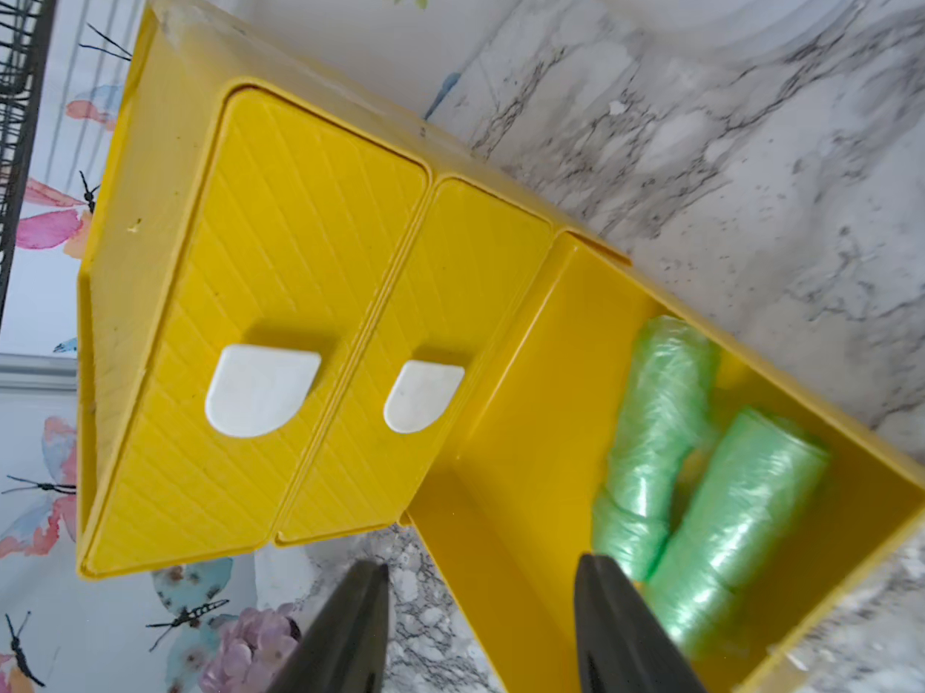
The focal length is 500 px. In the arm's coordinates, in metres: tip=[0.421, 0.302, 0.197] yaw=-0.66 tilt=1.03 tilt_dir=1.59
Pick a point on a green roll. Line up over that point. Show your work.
Green roll: pixel (764, 473)
Spot straight below the gripper: (750, 523)
Offset right in the picture: about 0.008 m
Offset up in the picture: about 0.018 m
Picture right, in the arm's axes = (cos(yaw), sin(yaw)) = (cos(-0.66), sin(-0.66)) = (0.790, -0.613)
Picture up, in the arm's axes = (-sin(yaw), cos(yaw)) = (0.613, 0.790)
Move = offset right * picture right + offset up * picture up = 0.008 * (0.790, -0.613) + 0.018 * (0.613, 0.790) = (0.017, 0.009) m
Target = tip + move = (0.421, 0.302) + (0.017, 0.009) = (0.438, 0.311) m
Length of the move = sqrt(0.017^2 + 0.009^2) = 0.019 m
Lined up to begin with (within 0.02 m)? 0.019 < 0.02, so yes
